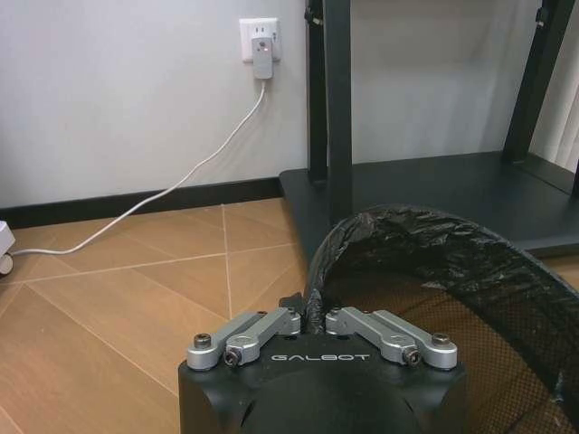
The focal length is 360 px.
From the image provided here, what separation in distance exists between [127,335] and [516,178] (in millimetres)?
885

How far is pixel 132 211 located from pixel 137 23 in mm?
407

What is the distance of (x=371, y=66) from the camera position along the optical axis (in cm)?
86.3

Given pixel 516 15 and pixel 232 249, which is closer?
pixel 232 249

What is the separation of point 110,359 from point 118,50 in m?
0.615

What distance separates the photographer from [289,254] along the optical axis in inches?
29.81

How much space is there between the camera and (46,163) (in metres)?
0.828

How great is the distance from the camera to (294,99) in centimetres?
86.5

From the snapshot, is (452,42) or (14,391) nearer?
(14,391)

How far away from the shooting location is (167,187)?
916mm

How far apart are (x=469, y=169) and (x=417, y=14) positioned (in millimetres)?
391

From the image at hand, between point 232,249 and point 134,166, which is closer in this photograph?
point 232,249

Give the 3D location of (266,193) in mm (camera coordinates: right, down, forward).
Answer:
(-68, -76, 967)

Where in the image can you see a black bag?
(425, 262)

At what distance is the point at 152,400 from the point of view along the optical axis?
0.478 m

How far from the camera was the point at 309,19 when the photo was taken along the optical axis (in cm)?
66.0

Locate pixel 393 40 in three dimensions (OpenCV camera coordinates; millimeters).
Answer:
(241, -433, 843)

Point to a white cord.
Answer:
(182, 181)

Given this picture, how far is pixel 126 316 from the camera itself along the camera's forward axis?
61.6cm
